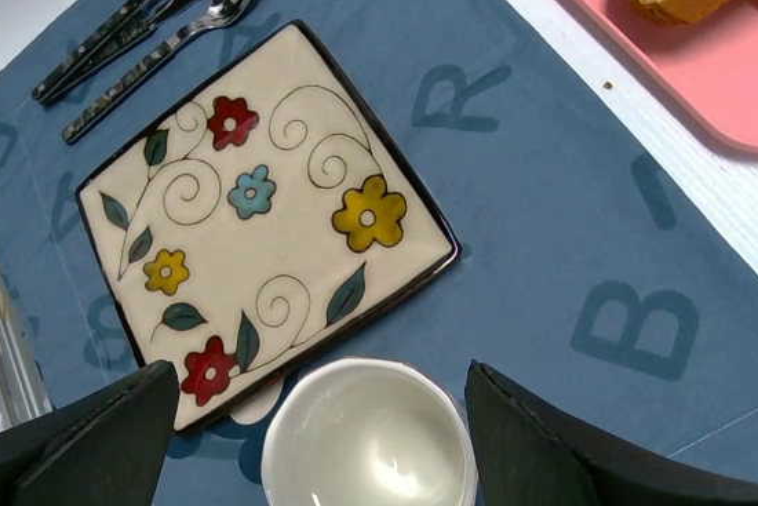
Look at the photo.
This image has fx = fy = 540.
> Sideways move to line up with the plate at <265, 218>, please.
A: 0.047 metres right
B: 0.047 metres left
B
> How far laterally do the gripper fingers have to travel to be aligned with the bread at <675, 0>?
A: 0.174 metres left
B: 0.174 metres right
B
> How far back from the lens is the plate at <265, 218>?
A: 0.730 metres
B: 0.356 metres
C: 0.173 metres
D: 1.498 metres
B
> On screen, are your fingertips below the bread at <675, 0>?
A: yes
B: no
A
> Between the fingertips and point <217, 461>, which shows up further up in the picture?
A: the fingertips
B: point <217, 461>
A
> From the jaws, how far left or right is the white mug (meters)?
0.017 metres right.
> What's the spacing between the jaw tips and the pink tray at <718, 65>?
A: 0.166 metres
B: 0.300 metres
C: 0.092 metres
B
